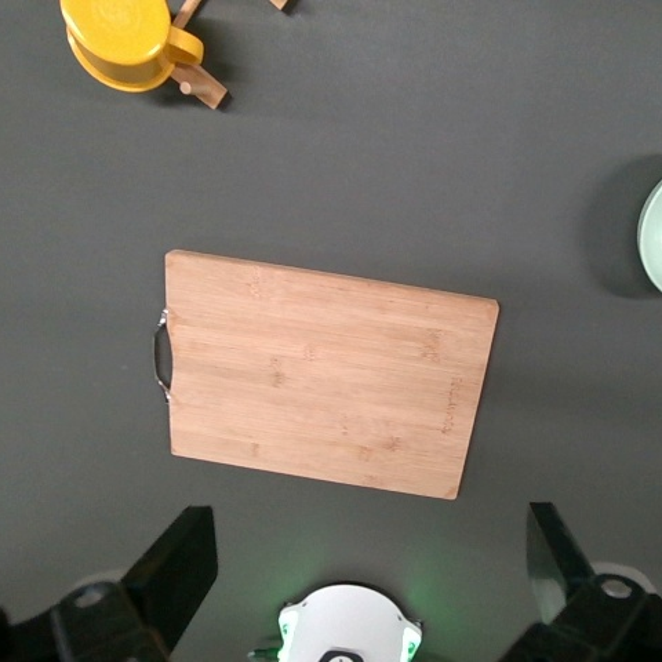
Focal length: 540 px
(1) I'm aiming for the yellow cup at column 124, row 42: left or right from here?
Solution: left
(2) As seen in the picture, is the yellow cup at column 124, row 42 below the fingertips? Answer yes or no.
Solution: No.
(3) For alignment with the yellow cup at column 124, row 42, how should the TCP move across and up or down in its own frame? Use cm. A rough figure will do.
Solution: You'd move 19 centimetres to the left and 25 centimetres up.
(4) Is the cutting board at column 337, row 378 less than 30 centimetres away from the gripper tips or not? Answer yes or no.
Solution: No.
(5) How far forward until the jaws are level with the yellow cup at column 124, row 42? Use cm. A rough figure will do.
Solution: 23 centimetres along the approach axis.
